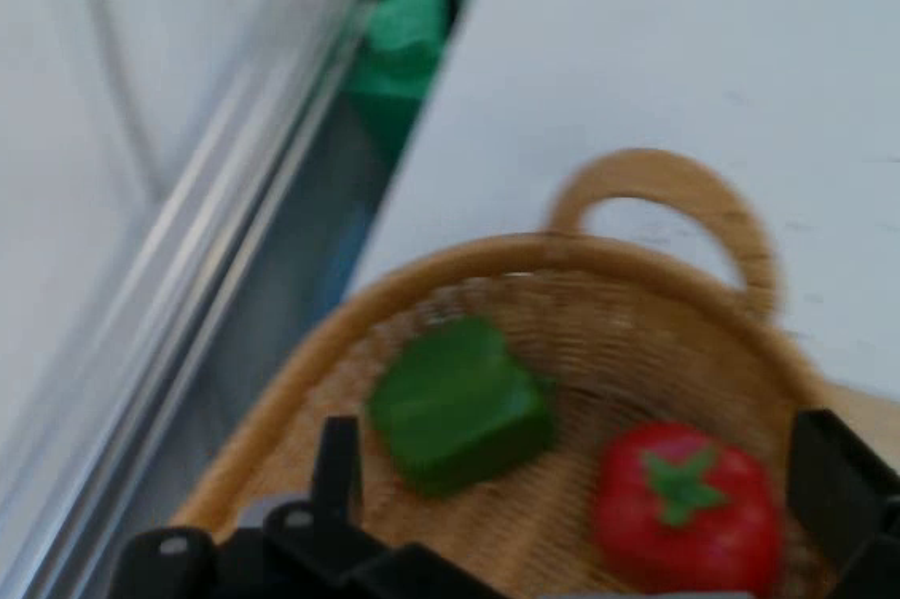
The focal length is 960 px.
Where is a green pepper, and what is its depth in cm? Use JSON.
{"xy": [457, 405], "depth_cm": 41.8}
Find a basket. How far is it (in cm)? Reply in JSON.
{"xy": [645, 301], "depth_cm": 43.4}
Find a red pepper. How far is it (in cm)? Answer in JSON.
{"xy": [685, 507], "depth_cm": 38.1}
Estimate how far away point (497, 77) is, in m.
0.607
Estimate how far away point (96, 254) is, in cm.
61.4
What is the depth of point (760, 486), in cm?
38.3
